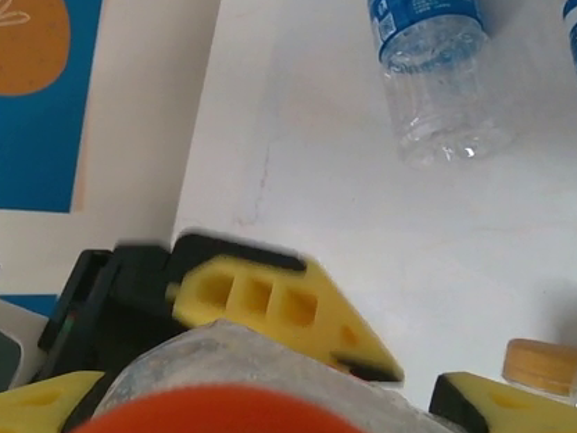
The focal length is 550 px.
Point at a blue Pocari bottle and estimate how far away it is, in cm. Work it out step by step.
Location: (426, 17)
Endpoints: (377, 53), (482, 28)
Size in the image = √((482 − 377)² + (53 − 28)²) = 108 px
Actual size ≈ 6.1 cm
Distance from the camera = focal length × actual size ÷ size in the image = 550 × 6.1 ÷ 108 = 31.1 cm
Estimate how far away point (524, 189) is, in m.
0.30
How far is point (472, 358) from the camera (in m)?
0.32
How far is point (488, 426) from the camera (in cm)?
7.2
